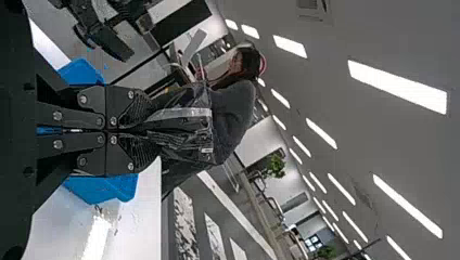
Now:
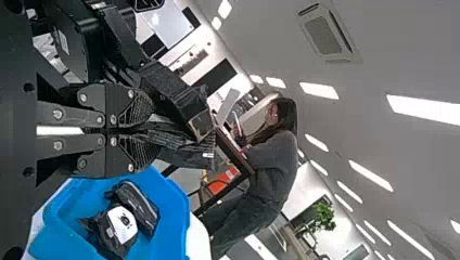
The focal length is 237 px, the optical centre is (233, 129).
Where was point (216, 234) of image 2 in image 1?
[171, 168]
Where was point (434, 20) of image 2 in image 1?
out of view
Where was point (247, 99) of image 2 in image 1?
[220, 45]
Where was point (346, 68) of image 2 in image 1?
[318, 28]
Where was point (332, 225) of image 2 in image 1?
[282, 174]
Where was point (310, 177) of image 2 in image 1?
[270, 130]
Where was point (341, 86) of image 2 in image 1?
[309, 45]
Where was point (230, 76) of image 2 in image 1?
[204, 16]
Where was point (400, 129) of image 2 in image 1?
[354, 94]
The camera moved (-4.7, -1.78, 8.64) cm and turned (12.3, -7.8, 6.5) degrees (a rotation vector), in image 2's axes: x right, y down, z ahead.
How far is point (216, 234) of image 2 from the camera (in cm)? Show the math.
In image 1: (171, 168)
Lens distortion: small
Without the rotation = (171, 168) rotated by (-12.3, 7.8, -6.5) degrees = (210, 227)
Disparity in y = 227 - 234 = -7 px, too small to triangulate
Estimated depth ≈ 155.6 cm
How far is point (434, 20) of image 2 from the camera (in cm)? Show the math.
In image 1: out of view, so can't triangulate
Estimated depth ≈ 185.6 cm
